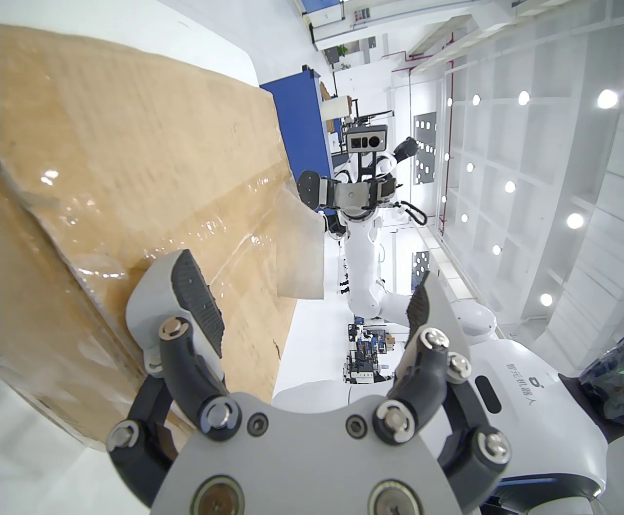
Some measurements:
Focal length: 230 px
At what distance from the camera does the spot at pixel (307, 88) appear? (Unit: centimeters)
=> around 93.6 centimeters
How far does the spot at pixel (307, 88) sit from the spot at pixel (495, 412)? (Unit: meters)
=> around 1.165 meters
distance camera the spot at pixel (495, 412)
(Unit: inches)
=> around 14.6 inches
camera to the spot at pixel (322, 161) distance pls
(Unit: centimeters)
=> around 106.6 centimeters
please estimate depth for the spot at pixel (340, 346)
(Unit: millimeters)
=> around 5324 millimeters
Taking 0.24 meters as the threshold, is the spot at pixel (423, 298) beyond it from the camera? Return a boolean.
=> false
